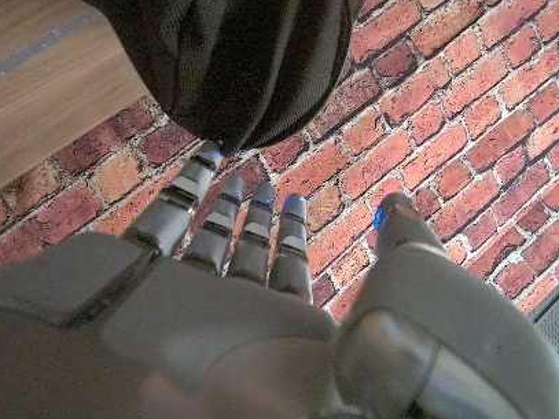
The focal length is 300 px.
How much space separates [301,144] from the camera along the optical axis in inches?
24.32

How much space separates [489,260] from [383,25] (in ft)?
1.797

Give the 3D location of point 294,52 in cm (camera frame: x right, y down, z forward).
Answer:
(0.7, -6.7, 14.0)

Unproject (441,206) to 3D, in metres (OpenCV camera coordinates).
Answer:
(0.366, -0.006, 0.696)

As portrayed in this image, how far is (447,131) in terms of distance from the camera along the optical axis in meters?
0.684

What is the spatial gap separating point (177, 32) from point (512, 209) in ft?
2.805

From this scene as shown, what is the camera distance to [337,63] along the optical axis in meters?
0.153

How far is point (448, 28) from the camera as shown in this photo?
26.18 inches

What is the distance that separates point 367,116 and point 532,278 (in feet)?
1.747

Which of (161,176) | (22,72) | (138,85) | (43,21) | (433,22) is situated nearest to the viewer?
(43,21)

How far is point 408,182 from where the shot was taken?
2.229 feet

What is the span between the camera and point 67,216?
1.778 ft

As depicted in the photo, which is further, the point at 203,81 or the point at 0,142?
the point at 0,142

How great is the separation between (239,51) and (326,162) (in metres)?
0.496

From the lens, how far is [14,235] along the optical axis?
0.518m

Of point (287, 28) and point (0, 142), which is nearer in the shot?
point (287, 28)

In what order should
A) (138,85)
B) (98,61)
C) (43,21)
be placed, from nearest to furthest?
(43,21) → (98,61) → (138,85)

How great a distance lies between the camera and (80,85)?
15.32 inches

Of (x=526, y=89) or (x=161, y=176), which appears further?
(x=526, y=89)

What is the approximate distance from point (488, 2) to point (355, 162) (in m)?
0.456

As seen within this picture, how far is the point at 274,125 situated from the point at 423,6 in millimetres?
684

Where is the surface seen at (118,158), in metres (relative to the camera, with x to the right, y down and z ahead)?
(-0.297, -0.087, 0.558)

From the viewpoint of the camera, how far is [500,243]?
0.730 meters
